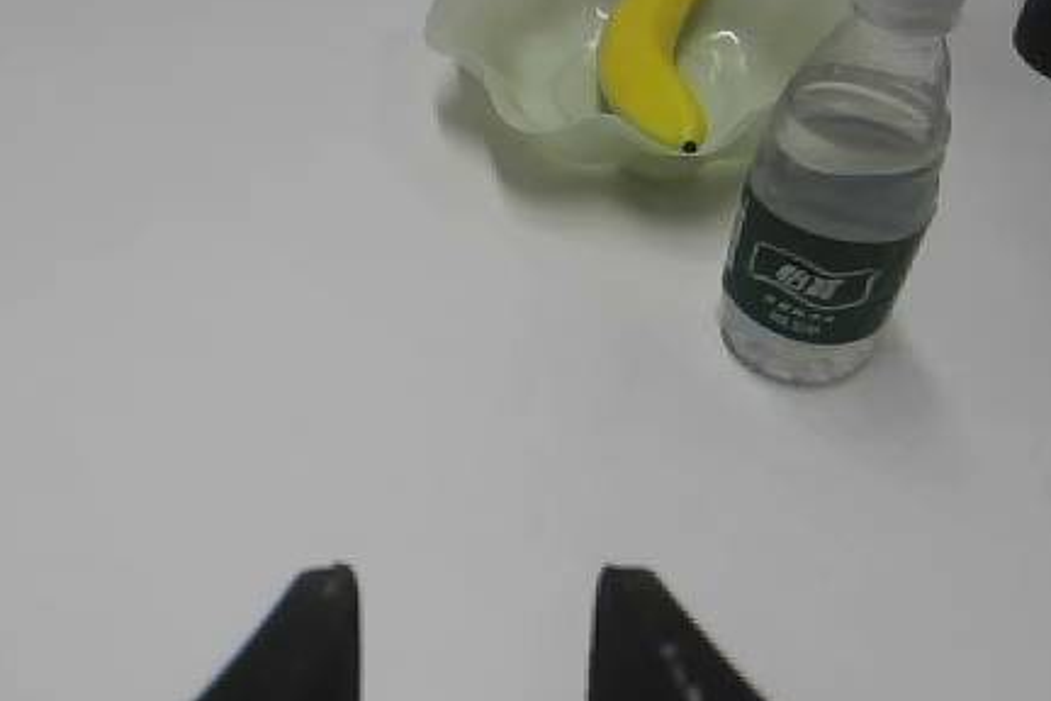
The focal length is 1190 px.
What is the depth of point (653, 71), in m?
0.53
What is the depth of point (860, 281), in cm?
42.2
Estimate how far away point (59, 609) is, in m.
0.40
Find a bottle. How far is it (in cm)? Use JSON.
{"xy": [838, 208], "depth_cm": 40.1}
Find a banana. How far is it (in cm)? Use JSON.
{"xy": [648, 91], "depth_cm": 52.1}
